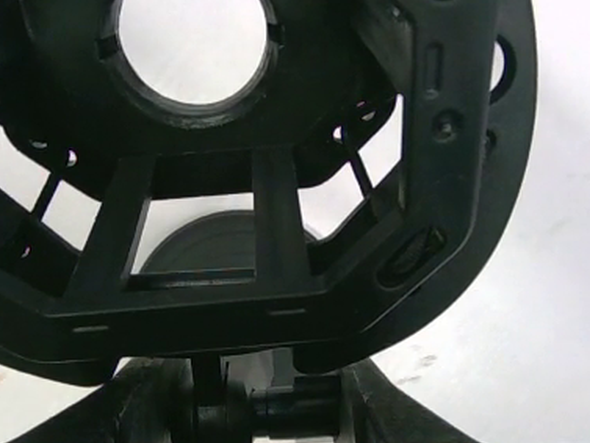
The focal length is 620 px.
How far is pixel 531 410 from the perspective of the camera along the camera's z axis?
32.1cm

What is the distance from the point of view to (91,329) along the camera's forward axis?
99 mm

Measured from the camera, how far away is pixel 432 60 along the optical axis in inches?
3.35

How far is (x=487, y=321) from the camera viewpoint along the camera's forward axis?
320 mm

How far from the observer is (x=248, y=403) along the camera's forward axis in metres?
0.120

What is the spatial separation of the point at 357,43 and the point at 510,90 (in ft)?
0.121

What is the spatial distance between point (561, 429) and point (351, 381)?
0.264m

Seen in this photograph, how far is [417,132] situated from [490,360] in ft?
0.855

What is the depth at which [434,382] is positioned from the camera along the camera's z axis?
31.6 cm

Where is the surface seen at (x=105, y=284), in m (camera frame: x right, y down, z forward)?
(-0.031, 0.010, 0.101)

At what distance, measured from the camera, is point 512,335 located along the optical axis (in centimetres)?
32.1

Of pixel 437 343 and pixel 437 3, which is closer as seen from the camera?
pixel 437 3

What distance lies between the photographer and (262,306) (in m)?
0.098

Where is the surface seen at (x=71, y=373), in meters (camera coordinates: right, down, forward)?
(-0.039, 0.027, 0.105)

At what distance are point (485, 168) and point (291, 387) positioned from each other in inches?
2.27

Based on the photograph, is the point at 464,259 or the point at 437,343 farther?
the point at 437,343

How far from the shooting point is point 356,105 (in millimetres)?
130

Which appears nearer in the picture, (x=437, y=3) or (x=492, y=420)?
(x=437, y=3)

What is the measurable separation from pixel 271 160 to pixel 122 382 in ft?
0.173

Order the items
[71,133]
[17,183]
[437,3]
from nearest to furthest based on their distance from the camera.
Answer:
[437,3] < [71,133] < [17,183]

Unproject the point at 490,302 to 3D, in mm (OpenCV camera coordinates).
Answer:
(102, 43, 321)

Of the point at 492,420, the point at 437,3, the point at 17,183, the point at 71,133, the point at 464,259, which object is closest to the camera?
the point at 437,3

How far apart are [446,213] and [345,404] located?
0.123 ft
